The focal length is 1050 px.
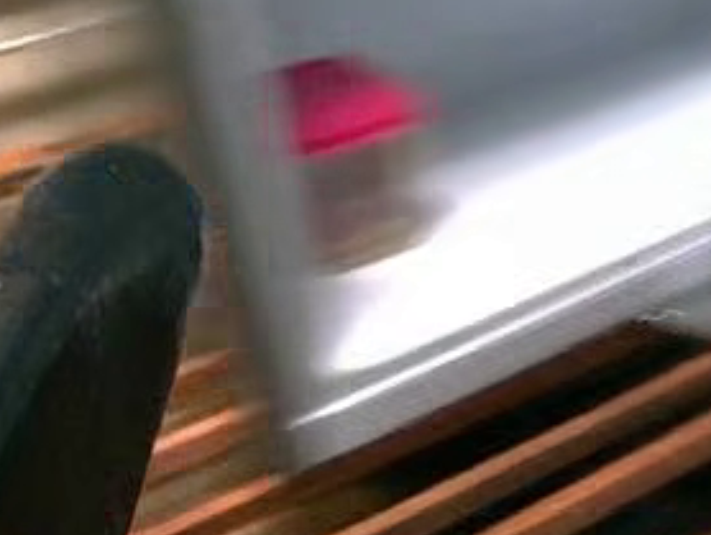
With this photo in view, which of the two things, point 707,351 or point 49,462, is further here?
point 707,351

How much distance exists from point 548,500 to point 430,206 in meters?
0.164

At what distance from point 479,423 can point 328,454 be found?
0.258ft

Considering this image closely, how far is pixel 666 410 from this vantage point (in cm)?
44.3

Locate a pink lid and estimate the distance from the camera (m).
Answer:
[349,103], 0.460 m

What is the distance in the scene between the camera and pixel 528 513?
397 millimetres

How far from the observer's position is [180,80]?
0.333 m

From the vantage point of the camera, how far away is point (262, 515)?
424mm

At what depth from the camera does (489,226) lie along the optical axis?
48.9 cm

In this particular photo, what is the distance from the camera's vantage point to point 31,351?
70mm

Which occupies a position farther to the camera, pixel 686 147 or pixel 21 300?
pixel 686 147

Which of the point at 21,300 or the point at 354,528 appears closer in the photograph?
the point at 21,300

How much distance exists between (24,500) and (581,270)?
400mm

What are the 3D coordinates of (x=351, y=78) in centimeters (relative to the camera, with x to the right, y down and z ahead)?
(-0.2, -8.9, 48.2)

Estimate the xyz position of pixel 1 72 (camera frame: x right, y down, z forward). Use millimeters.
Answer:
(-243, -135, 722)

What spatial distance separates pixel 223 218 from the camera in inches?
14.24

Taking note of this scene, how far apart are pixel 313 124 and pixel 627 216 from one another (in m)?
0.153

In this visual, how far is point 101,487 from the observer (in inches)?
3.17
